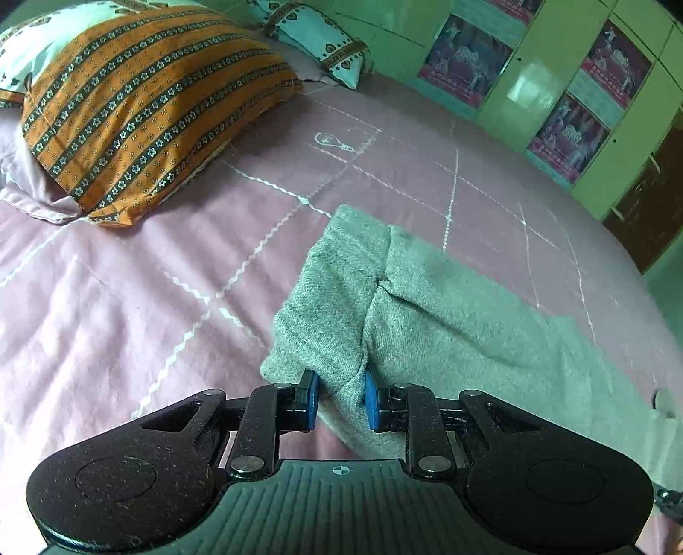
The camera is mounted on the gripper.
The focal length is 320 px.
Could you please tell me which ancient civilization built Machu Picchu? Machu Picchu was built by the Inca civilization.
What's the difference between how far the pale heart-print pillow located at (316,38) is and how far the pink bedsheet located at (127,308) is from the camera in centimeters? 40.3 cm
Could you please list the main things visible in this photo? Pillows, bedsheet, grey-green fabric, posters, green cabinets, gripper
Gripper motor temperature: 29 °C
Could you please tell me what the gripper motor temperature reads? The gripper motor temperature reads 29 °C.
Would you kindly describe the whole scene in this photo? A black gripper with blue-edged fingers is at a piece of grey-green fabric lying on a bed with a pinkish sheet. Patterned pillows rest at the upper left of the view. Behind the bed are light green cabinets with posters on them.
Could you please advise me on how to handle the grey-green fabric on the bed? Grip it gently by a fold and lift it slowly so that it doesn't snag or drag the bedsheet.
